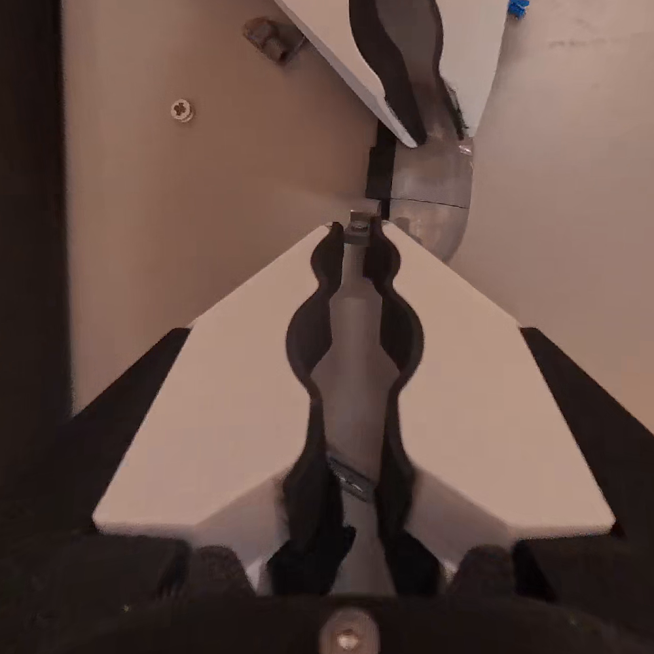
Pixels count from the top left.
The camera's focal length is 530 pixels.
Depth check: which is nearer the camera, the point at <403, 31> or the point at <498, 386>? the point at <498, 386>
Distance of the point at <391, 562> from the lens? 6.8 inches
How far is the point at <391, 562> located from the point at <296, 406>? 4.4 inches
